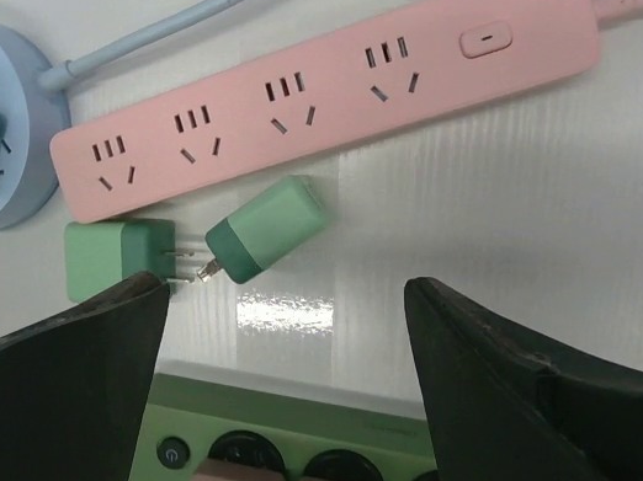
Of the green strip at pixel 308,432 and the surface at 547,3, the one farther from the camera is the green strip at pixel 308,432.
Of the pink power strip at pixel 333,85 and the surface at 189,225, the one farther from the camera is the surface at 189,225.
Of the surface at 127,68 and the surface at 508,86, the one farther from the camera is the surface at 127,68.
